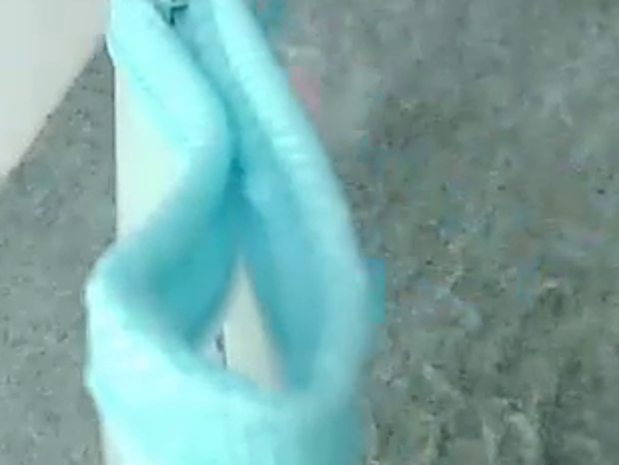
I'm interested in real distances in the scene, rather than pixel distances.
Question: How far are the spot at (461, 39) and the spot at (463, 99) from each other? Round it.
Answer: I'd say 3 centimeters.

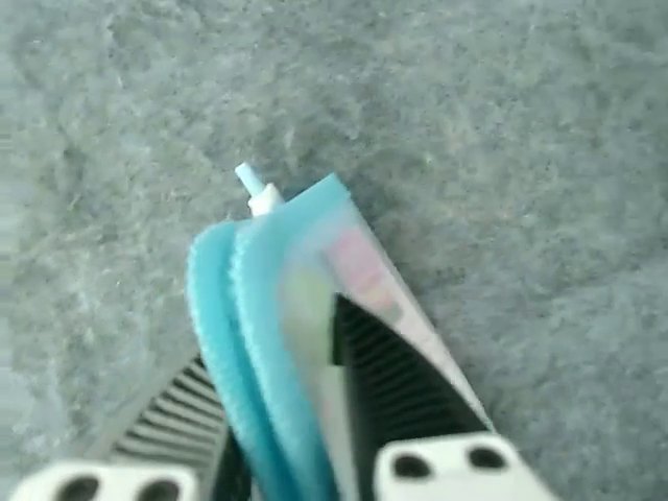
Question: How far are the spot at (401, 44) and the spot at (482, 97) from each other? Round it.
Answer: I'd say 4 centimeters.

